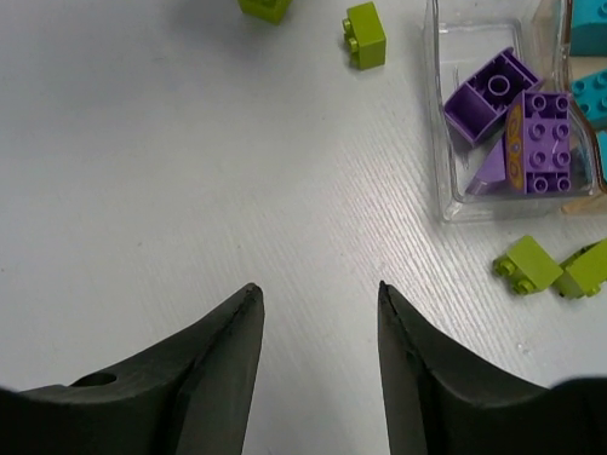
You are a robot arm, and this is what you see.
Reading the image from its top edge downward, does the purple lego at (x=477, y=105) come after the lime green lego at (x=365, y=35)?
Answer: yes
Zoomed in at the bottom of this image and scrolling up, which of the purple lego at (x=477, y=105) or the lime green lego at (x=365, y=35) comes into view first?
Answer: the purple lego
Suppose a calibration error shifted a marker from the lime green lego at (x=365, y=35) to the purple lego at (x=477, y=105). In which direction is the shift, left or right?
Answer: right
If the arm adds an item to the left end of the row formed by the lime green lego at (x=365, y=35) and the purple lego at (x=477, y=105), which one does it go next to, the lime green lego at (x=365, y=35) or the purple lego at (x=477, y=105)?
Answer: the lime green lego
